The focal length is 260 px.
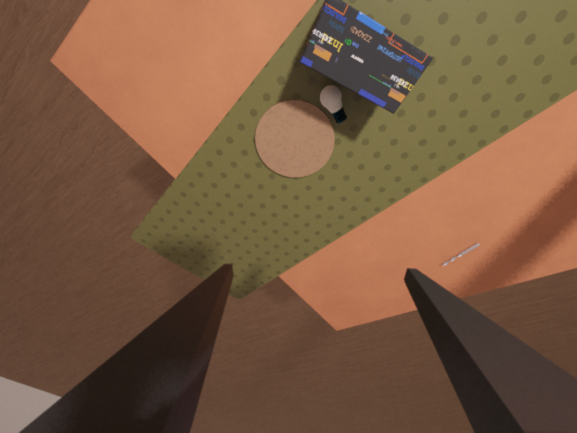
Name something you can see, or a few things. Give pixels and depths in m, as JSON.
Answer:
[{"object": "coaster", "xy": [295, 138], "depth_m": 0.272}, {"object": "box", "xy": [363, 55], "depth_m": 0.183}, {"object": "bulb", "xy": [334, 102], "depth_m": 0.233}]

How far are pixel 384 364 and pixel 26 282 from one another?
253.4 cm

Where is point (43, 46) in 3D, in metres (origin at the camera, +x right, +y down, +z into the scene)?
(-0.759, -0.527, 0.792)

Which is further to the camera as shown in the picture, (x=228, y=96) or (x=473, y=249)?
(x=473, y=249)

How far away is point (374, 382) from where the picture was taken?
2.176 meters

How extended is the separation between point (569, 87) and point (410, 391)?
2.721m

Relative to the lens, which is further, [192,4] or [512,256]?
[512,256]

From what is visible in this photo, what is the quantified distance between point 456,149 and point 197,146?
0.283m

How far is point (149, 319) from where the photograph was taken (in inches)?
71.04

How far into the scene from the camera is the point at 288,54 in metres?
0.229

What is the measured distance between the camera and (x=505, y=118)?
248mm

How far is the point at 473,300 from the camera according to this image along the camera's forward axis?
1.402 m

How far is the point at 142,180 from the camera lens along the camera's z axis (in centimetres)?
107.5

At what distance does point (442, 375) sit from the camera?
2.003m

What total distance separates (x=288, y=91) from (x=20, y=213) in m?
1.653

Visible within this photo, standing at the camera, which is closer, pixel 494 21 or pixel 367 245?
pixel 494 21

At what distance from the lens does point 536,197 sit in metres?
0.301

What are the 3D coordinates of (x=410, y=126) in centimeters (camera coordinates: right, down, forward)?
(12.4, -9.1, 26.0)
